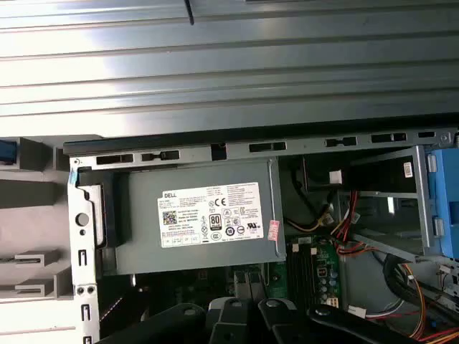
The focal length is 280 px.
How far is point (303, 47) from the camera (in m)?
0.384
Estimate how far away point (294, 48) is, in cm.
38.4
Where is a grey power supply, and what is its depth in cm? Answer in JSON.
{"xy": [201, 214], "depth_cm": 21.4}
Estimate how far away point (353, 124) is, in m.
0.209
